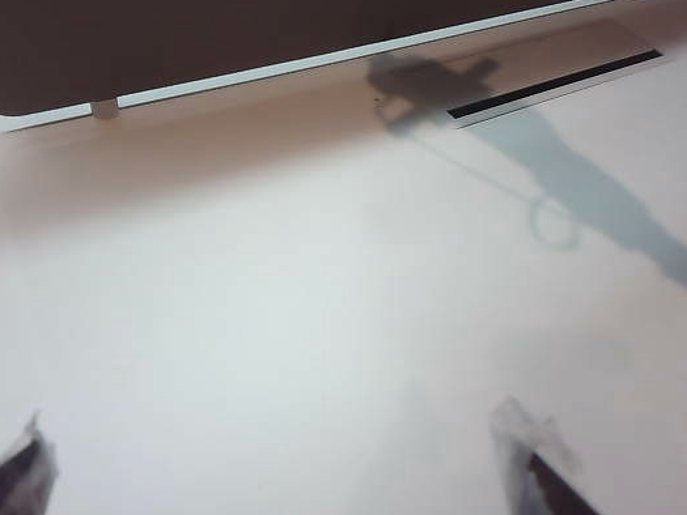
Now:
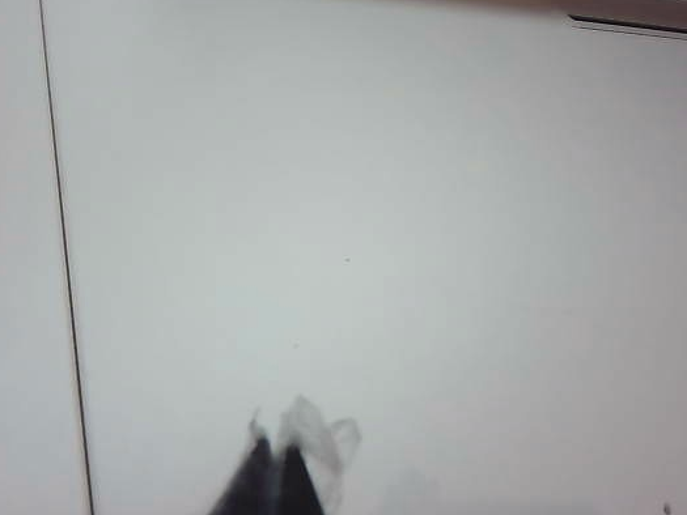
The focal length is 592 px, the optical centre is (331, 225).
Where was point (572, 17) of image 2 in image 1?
[452, 114]
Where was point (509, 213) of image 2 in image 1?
[403, 486]
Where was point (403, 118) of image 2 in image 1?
[286, 376]
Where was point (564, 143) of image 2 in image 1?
[453, 337]
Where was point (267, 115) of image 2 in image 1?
[141, 446]
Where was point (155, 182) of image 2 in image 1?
out of view
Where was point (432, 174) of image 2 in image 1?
[321, 458]
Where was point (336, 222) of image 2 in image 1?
out of view
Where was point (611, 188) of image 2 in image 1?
[503, 391]
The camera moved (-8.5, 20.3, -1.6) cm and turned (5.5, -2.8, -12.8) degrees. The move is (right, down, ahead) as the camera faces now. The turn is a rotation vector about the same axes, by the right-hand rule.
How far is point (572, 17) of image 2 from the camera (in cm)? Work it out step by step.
In image 1: (452, 114)
Lens distortion: small
With the camera's turn undone = (452, 114) rotated by (-5.5, 2.8, 12.8) degrees = (496, 203)
Shift in y = 203 - 17 = 186 px
Pixels from centre = 203 - 225 = -22 px
Depth = (focal length · move down - pixels from centre · move ahead) / shift = (592 · 20.3 - (-22) · (-1.6)) / 186 = (12017.6 - 35.2) / 186 = 11982.4 / 186 = 64.4 cm
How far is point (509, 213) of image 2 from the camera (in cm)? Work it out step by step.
In image 1: (403, 486)
Lens distortion: small
With the camera's turn undone = (403, 486) rotated by (-5.5, 2.8, 12.8) degrees = (367, 572)
Shift in y = 572 - 213 = 359 px
Pixels from centre = 572 - 225 = 347 px
Depth = (focal length · move down - pixels from centre · move ahead) / shift = (592 · 20.3 - 347 · (-1.6)) / 359 = (12017.6 - (-555.2)) / 359 = 12572.8 / 359 = 35.0 cm
